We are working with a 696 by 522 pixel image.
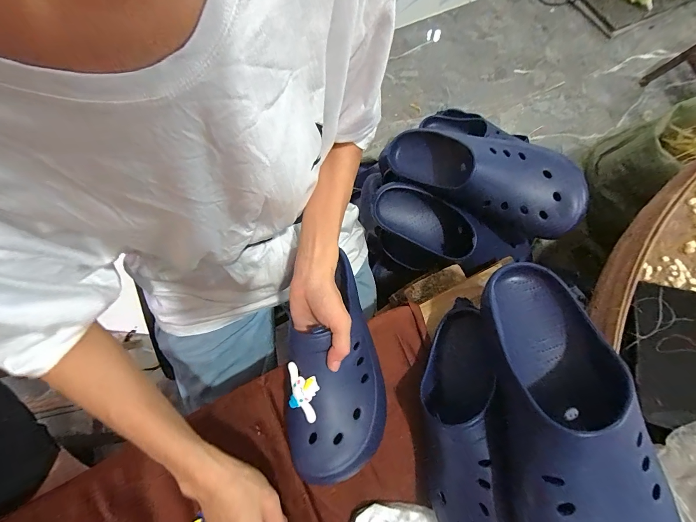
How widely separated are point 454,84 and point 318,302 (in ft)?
5.26

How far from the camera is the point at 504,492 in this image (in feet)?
0.94

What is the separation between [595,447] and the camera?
9.71 inches

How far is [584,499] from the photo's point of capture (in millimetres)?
242

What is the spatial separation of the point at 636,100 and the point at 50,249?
2282 mm

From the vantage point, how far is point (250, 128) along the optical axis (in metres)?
0.23

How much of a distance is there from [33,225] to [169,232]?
0.334ft

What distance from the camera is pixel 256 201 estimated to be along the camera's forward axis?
0.30 m

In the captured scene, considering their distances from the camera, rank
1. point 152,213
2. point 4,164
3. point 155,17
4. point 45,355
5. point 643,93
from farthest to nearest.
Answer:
point 643,93 → point 45,355 → point 152,213 → point 4,164 → point 155,17

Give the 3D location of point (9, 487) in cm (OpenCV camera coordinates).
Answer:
(-59.3, 39.7, 54.5)

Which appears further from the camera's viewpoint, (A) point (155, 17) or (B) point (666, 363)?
(B) point (666, 363)

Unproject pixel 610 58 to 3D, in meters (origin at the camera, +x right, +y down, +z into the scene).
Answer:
(1.449, -1.119, 1.725)

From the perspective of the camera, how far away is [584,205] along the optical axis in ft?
1.42

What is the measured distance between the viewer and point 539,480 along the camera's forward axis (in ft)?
0.85

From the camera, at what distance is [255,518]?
29.8cm

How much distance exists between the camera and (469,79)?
1.54 meters

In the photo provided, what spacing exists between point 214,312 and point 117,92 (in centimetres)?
41.8

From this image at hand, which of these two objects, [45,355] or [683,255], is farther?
[683,255]

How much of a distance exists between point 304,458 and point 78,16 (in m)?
0.38

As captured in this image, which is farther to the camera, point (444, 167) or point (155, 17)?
point (444, 167)

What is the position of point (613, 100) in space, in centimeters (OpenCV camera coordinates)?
(137.1, -82.9, 161.3)

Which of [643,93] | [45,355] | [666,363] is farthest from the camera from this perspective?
[643,93]

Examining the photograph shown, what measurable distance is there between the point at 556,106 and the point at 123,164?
6.261 ft
